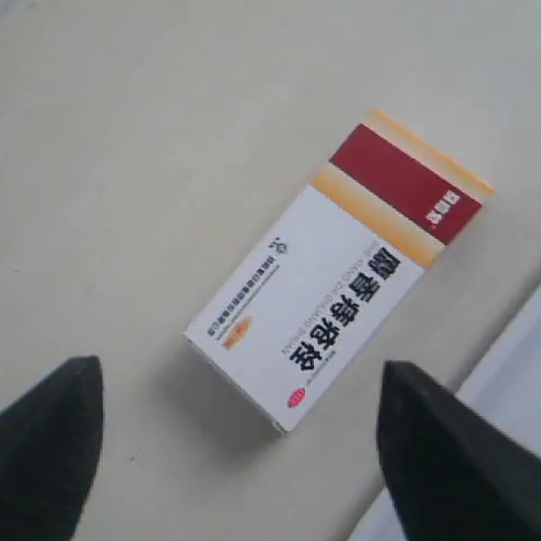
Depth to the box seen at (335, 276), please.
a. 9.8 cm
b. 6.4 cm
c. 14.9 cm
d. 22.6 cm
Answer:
d
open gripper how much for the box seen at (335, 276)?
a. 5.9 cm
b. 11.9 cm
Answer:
a
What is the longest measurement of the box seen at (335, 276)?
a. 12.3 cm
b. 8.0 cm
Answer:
a
